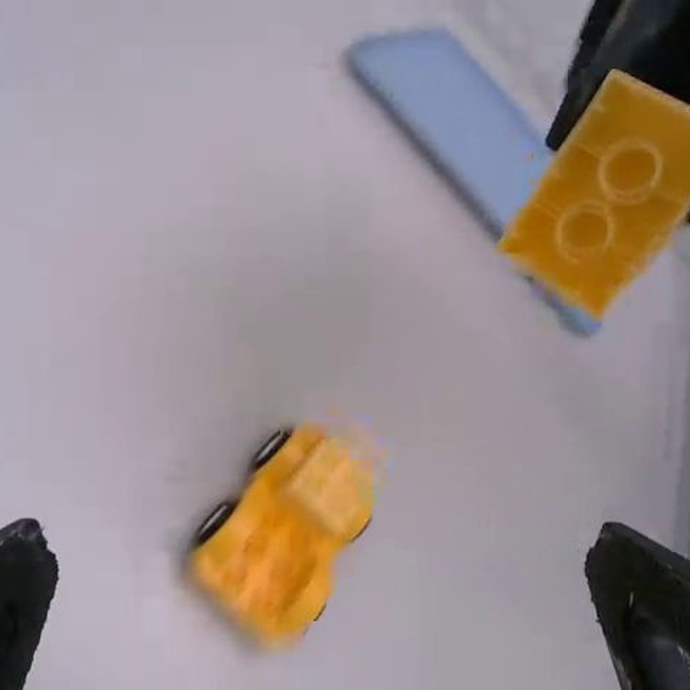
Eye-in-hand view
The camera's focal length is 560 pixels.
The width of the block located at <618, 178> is 1.2 in.
